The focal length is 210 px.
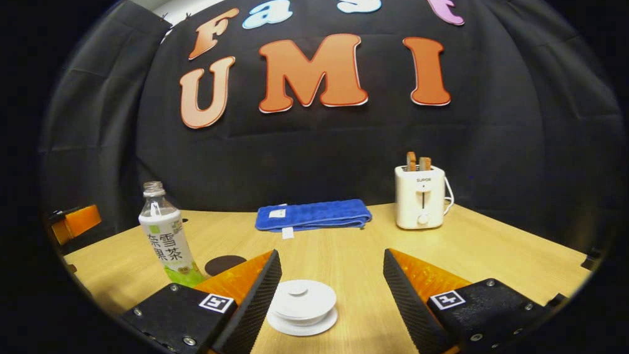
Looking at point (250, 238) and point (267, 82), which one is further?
point (267, 82)

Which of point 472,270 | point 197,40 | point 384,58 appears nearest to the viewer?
point 472,270

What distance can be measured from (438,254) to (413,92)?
0.609 m

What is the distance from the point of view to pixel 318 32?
59.0cm

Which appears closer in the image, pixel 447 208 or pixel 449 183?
pixel 447 208

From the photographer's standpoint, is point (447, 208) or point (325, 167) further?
point (325, 167)

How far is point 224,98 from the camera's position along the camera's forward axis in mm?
688

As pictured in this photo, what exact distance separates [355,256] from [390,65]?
2.330 ft

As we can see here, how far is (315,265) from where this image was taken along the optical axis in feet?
1.196

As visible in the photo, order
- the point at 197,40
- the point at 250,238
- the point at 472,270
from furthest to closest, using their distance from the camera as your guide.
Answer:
the point at 197,40 > the point at 250,238 > the point at 472,270

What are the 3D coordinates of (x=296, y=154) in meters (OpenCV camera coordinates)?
(-0.066, -0.092, 0.718)

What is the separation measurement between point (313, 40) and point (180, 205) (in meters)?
1.014

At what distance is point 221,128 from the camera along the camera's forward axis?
721 mm

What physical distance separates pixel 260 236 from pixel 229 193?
334mm

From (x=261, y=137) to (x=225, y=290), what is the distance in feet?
2.251

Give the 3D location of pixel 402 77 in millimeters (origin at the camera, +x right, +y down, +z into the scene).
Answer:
(316, -407, 594)

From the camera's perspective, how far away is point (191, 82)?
26.85 inches

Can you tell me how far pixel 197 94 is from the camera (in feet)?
2.289

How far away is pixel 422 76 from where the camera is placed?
574mm

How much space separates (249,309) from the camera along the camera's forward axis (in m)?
0.077

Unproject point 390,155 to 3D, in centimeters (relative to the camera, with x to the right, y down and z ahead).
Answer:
(27.1, -8.4, 67.5)

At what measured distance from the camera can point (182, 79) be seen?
2.237ft

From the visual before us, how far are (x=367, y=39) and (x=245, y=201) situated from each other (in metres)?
0.878
